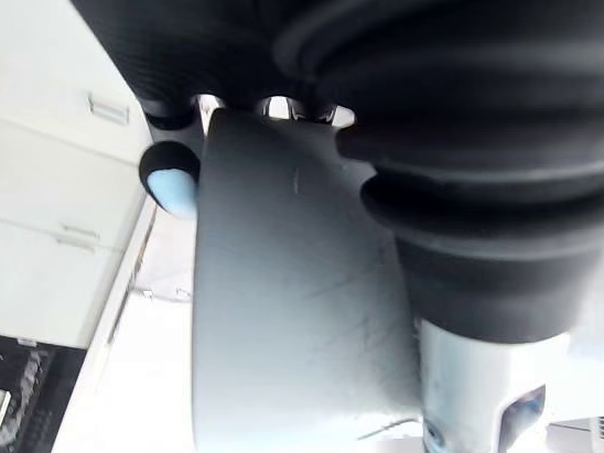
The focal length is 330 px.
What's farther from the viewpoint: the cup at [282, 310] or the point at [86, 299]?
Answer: point at [86, 299]
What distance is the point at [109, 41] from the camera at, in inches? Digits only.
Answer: 2.8
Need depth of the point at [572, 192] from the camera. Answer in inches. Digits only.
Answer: 1.9
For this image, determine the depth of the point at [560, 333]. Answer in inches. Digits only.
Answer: 2.3
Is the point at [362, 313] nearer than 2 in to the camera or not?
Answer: no
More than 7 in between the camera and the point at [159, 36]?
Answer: no
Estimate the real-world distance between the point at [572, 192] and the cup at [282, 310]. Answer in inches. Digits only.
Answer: 2.4
